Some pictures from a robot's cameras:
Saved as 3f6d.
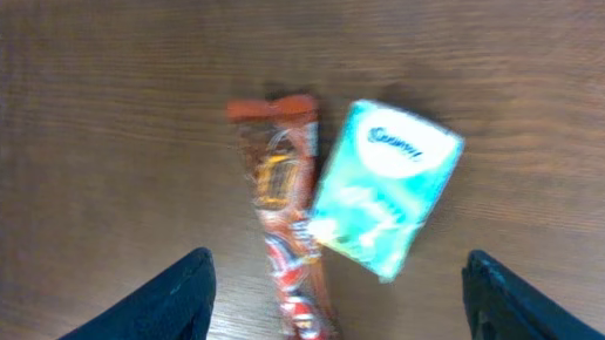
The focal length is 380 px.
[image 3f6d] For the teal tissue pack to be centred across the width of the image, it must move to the left.
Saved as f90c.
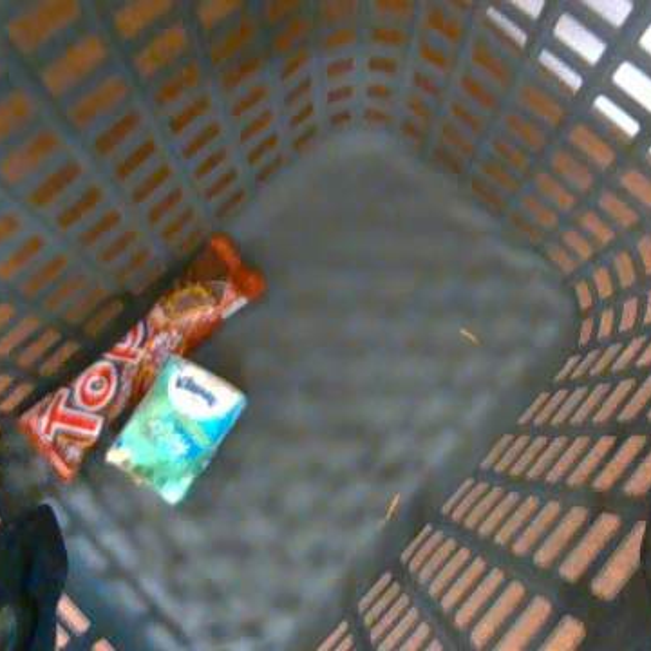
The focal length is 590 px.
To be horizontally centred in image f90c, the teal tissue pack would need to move right.
